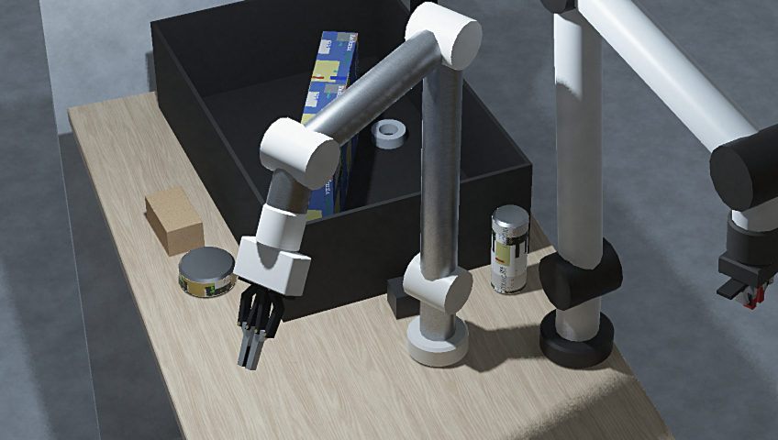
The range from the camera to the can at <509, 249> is 10 feet.
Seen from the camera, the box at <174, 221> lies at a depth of 10 feet.
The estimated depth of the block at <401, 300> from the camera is 10 feet.
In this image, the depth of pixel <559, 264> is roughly 9 feet.
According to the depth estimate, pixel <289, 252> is 8 feet from the camera.
